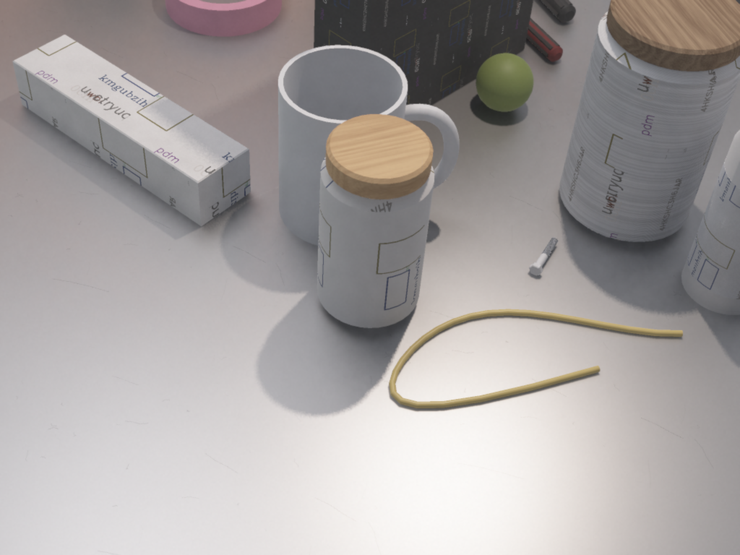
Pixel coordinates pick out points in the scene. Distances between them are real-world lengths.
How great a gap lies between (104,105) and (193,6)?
156 millimetres

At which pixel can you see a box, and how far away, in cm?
(134, 128), 71.4 cm

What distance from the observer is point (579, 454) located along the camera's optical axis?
603mm

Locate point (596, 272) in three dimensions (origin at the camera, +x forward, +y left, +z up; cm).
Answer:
(70.2, -14.7, 0.3)

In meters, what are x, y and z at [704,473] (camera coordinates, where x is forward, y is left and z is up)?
(0.599, -0.185, -0.109)

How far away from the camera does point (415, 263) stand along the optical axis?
2.060 feet

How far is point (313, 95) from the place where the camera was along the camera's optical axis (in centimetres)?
70.2

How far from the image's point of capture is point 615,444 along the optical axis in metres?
0.61

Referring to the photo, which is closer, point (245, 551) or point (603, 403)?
point (245, 551)

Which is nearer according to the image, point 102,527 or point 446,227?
point 102,527

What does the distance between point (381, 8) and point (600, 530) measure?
13.91 inches

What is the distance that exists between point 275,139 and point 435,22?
14.0cm

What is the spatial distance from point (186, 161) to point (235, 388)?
0.16 metres

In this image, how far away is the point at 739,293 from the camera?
668 mm

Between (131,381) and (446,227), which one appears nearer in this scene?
(131,381)

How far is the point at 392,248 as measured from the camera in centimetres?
60.4

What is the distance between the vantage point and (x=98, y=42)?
2.771ft

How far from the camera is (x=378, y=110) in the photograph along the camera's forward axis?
705 millimetres
